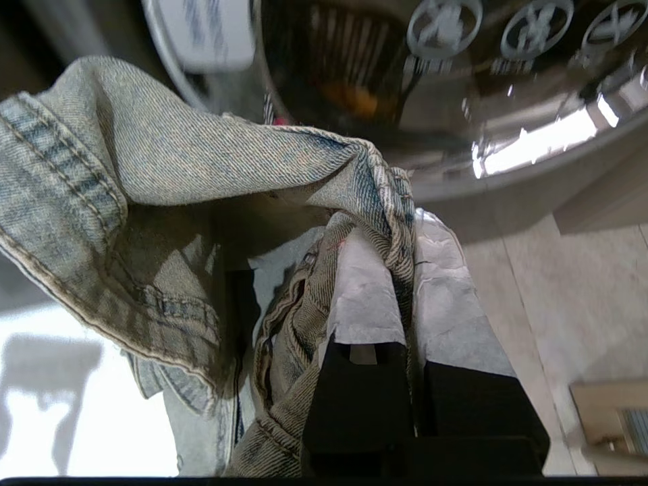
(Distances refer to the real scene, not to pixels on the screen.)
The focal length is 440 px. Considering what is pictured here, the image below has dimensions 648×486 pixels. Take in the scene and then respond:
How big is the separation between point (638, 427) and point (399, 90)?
0.67m

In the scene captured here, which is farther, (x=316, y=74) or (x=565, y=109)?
(x=565, y=109)

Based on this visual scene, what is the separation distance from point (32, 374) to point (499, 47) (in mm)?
824

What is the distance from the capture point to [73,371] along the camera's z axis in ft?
2.46

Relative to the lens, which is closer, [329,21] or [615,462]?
[329,21]

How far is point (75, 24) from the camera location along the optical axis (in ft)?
0.95

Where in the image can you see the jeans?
[129,175]

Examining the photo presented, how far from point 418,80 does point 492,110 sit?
11.1 centimetres

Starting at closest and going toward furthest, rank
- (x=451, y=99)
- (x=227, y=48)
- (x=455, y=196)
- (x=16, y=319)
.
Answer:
(x=227, y=48) → (x=451, y=99) → (x=455, y=196) → (x=16, y=319)

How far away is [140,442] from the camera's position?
0.72 metres

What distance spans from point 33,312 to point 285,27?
0.73m

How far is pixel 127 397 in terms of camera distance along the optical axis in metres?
0.74

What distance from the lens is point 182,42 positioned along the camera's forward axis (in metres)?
0.29

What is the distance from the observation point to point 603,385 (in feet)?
2.30

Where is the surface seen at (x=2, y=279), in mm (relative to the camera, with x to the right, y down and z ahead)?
(-473, 55, 681)

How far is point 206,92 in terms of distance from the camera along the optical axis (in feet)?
1.09

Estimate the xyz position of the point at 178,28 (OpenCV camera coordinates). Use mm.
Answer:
(-90, -135, 281)

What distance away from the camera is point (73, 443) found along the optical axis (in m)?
0.71
